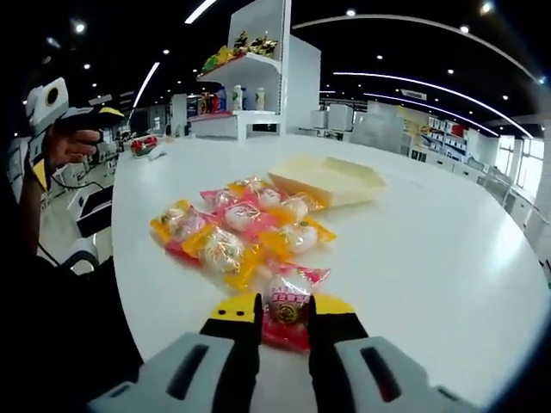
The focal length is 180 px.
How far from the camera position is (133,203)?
24.9cm

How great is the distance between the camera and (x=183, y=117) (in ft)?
18.890

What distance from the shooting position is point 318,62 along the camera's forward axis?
2.758 m

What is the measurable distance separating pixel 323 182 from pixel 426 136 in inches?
332.22

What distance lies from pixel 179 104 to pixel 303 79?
17.959 ft

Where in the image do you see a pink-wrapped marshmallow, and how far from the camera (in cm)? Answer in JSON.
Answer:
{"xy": [289, 301], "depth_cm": 9.8}

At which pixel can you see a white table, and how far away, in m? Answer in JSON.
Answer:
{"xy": [430, 258], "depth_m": 0.153}

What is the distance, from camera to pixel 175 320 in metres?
0.095

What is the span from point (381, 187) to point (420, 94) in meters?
6.481

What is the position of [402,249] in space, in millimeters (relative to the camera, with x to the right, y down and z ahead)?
(135, 48, 171)

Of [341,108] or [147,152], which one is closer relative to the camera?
[147,152]

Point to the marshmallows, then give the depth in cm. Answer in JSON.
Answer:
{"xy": [245, 228], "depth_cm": 18.0}

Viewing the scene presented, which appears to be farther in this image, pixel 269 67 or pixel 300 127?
pixel 300 127

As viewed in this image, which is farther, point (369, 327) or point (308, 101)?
point (308, 101)

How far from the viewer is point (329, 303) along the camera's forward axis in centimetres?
9.1

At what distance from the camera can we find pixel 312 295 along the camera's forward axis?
0.100m

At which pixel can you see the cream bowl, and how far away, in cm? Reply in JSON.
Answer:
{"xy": [331, 179], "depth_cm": 34.3}

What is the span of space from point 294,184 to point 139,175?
1.533 feet

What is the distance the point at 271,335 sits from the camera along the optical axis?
0.295 feet

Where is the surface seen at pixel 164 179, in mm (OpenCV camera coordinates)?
(-286, -68, 364)

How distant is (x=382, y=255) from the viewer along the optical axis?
6.55 inches
